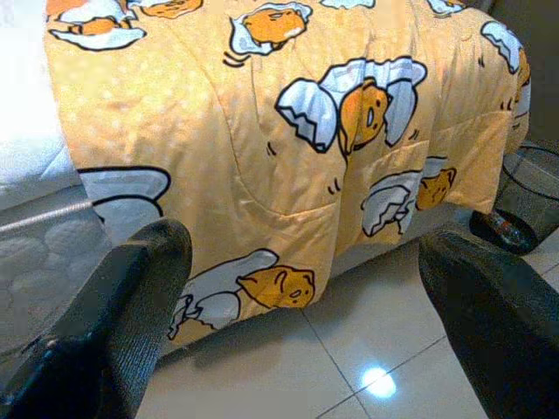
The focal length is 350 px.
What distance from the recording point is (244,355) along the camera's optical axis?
81.4 cm

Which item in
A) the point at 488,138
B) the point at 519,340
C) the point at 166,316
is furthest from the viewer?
the point at 488,138

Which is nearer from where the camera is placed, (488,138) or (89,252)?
(89,252)

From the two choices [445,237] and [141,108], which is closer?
[445,237]

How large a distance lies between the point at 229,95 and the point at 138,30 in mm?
217

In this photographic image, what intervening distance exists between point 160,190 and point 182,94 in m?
0.132

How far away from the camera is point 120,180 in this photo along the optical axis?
0.452 m

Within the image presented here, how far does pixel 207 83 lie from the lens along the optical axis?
486mm

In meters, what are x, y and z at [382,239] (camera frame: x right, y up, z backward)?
(0.232, -0.075, -0.778)

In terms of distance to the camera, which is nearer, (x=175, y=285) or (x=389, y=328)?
(x=175, y=285)

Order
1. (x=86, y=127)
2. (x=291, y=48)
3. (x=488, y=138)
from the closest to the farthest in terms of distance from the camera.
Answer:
(x=86, y=127)
(x=291, y=48)
(x=488, y=138)

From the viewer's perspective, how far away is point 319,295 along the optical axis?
69.6 cm

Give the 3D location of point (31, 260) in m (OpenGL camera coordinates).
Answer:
(-0.315, -0.070, -0.452)

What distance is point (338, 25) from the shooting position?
651 millimetres

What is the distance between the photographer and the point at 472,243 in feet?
0.278

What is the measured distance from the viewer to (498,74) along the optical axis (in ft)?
2.328

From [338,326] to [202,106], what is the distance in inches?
25.18

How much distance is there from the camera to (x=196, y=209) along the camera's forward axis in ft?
1.653

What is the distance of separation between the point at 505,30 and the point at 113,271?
91.4 centimetres

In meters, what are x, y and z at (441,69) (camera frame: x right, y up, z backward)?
(0.295, 0.245, -0.630)

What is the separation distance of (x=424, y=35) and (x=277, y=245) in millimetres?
476

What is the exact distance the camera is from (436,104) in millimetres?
638

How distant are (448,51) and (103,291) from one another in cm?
74.3
